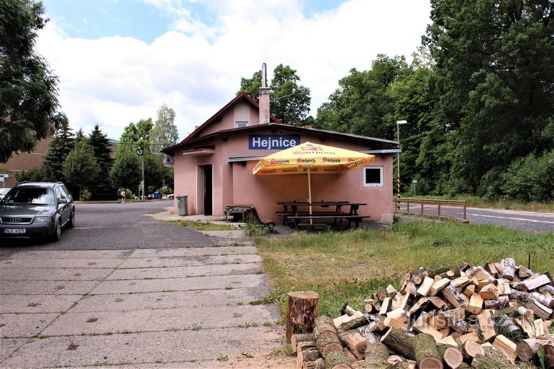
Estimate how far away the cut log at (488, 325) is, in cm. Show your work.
Edge pixels: (483, 309), (490, 341)
Real size: about 31.0 cm
Size in the image = sqrt((490 - 483)^2 + (341 - 309)^2) = 33 px
Focal length: about 370 px
Distance from the camera = focal length * real size / size in the image = 370 * 31.0 / 33 = 347.6 cm
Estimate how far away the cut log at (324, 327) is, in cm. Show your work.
Edge pixels: (312, 330), (337, 330)
Real size: about 24.6 cm
Size in the image = 337 - 312 = 25 px
Distance from the camera = focal length * real size / size in the image = 370 * 24.6 / 25 = 364.1 cm
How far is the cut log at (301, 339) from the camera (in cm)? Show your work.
Edge pixels: (290, 340), (315, 340)
Real size: about 25.2 cm
Size in the image = 315 - 290 = 25 px
Distance from the camera = focal length * real size / size in the image = 370 * 25.2 / 25 = 373.0 cm
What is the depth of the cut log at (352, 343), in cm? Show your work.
Edge pixels: (340, 333), (363, 358)
Real size: about 32.1 cm
Size in the image = sqrt((363 - 340)^2 + (358 - 333)^2) = 34 px
Distance from the camera = focal length * real size / size in the image = 370 * 32.1 / 34 = 349.3 cm
